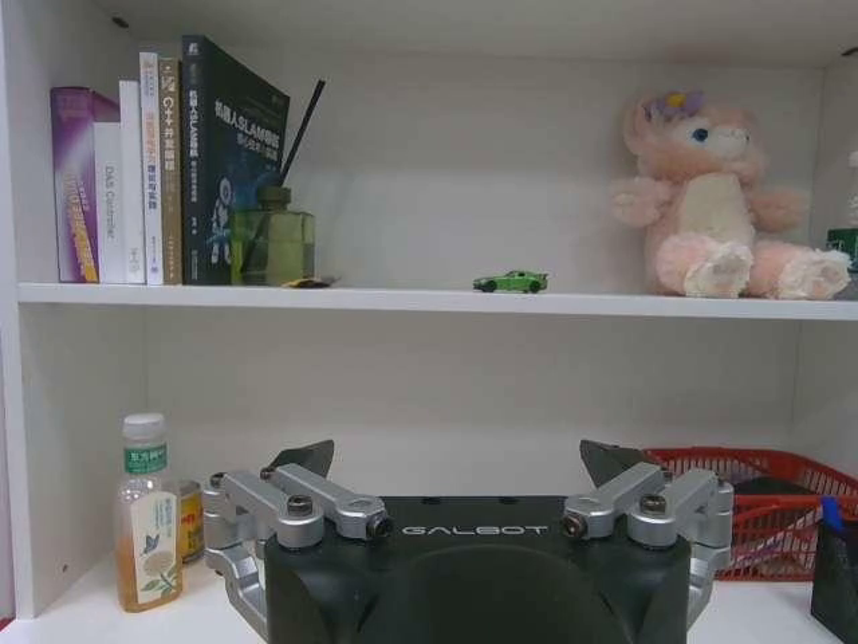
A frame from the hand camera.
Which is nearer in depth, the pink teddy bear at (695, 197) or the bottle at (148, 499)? The bottle.
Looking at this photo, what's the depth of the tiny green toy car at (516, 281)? Estimated at 22.7 inches.
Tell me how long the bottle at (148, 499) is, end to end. Probably 8.1 inches.
